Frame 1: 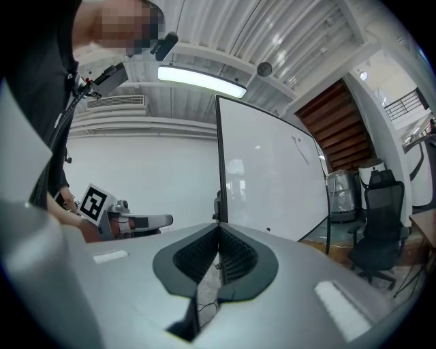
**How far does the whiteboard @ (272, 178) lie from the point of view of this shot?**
approx. 0.51 metres

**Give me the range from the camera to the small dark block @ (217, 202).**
approx. 0.38 metres

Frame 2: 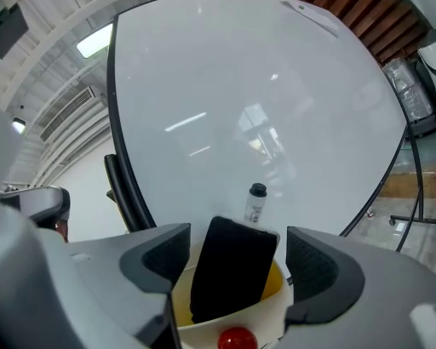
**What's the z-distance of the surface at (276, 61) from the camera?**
approx. 0.19 metres

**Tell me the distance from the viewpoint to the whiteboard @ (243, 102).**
approx. 0.19 metres

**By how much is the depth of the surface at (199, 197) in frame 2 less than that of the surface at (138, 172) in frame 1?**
1.64 metres

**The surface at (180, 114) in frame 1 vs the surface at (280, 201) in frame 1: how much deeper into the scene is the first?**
approx. 1.53 metres

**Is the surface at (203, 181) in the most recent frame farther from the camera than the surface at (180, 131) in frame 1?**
no

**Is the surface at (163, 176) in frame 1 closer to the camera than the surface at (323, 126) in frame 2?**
no

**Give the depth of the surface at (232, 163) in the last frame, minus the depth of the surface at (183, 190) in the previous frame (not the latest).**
-1.91 metres

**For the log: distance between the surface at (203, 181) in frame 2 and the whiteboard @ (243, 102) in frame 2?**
approx. 0.14 metres

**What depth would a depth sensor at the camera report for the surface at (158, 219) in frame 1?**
approx. 0.18 metres

